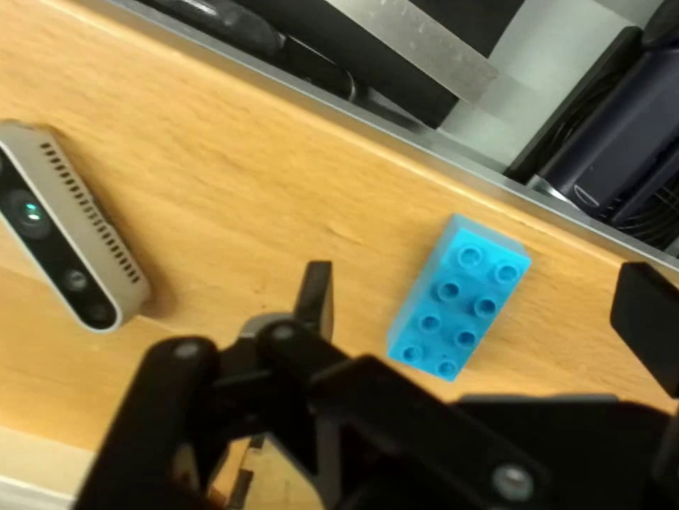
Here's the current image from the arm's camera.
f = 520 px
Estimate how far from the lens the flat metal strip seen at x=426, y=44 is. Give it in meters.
0.307 meters.
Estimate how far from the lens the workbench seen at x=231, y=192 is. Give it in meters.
0.232 meters.
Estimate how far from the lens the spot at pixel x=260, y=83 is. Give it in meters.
0.222 meters.
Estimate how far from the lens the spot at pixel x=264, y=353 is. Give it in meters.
0.110 meters.
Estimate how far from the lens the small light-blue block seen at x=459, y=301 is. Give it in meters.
0.222 meters.
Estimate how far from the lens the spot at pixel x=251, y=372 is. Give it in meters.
0.112 meters.
